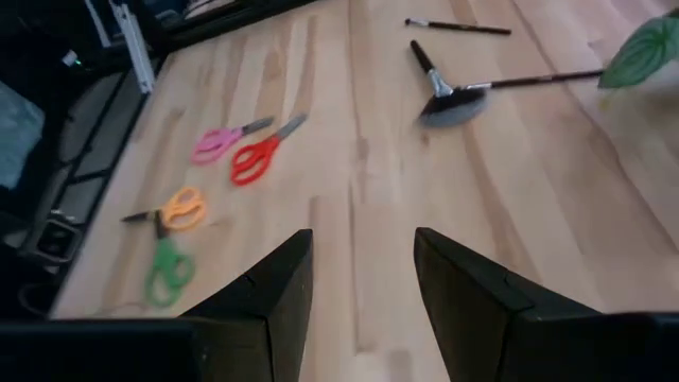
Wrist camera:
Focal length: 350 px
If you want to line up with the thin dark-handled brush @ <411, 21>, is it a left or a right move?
Right.
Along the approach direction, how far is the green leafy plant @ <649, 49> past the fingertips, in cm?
16.2 cm.
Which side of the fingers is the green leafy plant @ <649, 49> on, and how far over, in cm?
20.6 cm right.
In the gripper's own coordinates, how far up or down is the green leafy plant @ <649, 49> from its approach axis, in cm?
6.2 cm up.
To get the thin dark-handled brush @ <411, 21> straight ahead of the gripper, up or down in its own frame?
Up.
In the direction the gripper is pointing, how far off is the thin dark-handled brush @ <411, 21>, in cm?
42.7 cm.
